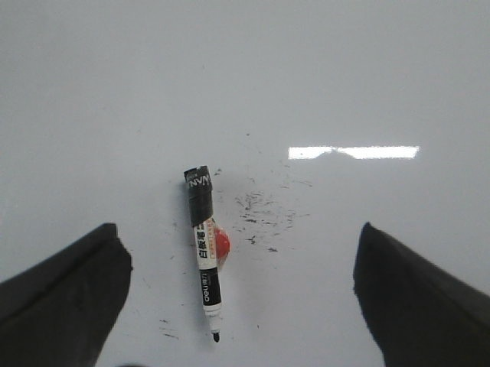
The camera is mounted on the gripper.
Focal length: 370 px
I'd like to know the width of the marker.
To grasp the marker, the gripper must open about 16 millimetres.
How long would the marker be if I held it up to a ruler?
Along its longest axis, the marker measures 136 millimetres.
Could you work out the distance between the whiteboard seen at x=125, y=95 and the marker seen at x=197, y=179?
Between the whiteboard seen at x=125, y=95 and the marker seen at x=197, y=179, the distance is 104 millimetres.
